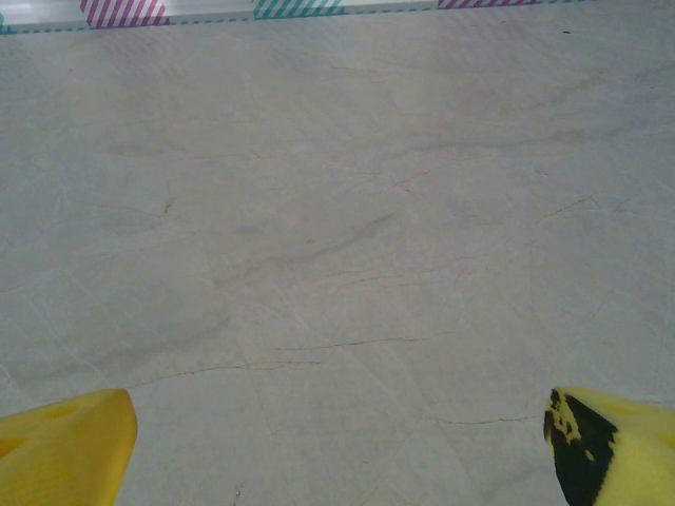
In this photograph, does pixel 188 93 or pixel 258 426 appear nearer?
pixel 258 426

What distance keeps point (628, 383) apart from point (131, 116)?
323mm

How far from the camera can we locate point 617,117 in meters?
0.25

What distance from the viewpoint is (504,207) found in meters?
0.21

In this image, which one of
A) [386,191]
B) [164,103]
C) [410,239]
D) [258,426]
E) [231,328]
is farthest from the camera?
[164,103]

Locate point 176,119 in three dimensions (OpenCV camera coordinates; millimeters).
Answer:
(-107, -93, 284)

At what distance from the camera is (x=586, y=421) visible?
0.08 meters

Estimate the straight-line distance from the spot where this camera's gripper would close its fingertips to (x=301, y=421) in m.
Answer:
0.07

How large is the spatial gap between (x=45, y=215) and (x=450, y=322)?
22.7cm

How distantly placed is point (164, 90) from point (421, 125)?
0.20 meters

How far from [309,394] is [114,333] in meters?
0.09

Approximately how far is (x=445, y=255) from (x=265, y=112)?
16.3 cm

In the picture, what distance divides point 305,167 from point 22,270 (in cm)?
15.8

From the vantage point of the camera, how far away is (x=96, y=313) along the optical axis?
0.19 m

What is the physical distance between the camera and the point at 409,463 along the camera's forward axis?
0.14 metres

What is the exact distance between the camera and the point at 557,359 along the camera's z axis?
0.522ft

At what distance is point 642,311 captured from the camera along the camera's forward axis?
169 mm

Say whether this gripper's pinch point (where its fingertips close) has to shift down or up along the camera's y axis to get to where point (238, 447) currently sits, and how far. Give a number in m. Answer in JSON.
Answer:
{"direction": "down", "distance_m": 0.035}

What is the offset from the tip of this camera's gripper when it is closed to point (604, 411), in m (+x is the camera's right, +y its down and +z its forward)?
(0.049, -0.006, -0.017)

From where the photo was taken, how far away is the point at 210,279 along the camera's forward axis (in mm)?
196

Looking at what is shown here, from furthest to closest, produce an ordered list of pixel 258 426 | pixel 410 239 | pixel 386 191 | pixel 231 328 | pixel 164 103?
1. pixel 164 103
2. pixel 386 191
3. pixel 410 239
4. pixel 231 328
5. pixel 258 426

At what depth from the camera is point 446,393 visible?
155 millimetres

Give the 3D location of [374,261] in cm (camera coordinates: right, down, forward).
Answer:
(2.0, 0.4, 19.5)

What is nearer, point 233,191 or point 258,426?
point 258,426

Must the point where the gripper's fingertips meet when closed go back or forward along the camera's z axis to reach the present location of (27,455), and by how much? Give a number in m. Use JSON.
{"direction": "back", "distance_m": 0.030}

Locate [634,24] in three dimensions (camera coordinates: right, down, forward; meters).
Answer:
(0.231, -0.176, 0.314)

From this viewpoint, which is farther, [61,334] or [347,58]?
[347,58]
